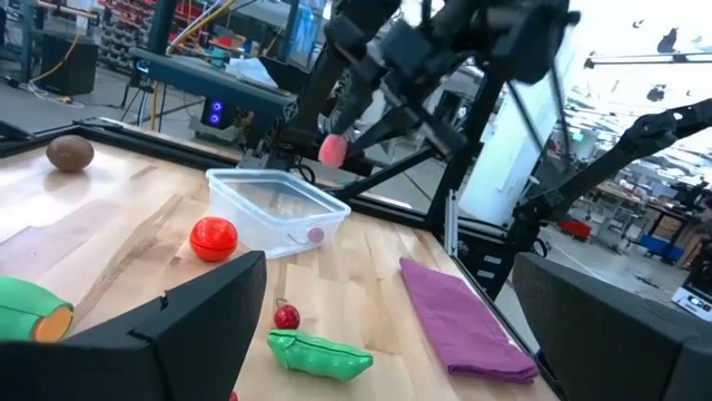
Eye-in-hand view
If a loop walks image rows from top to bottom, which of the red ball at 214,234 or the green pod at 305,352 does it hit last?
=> The green pod
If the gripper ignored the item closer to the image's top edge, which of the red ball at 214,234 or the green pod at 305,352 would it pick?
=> The green pod
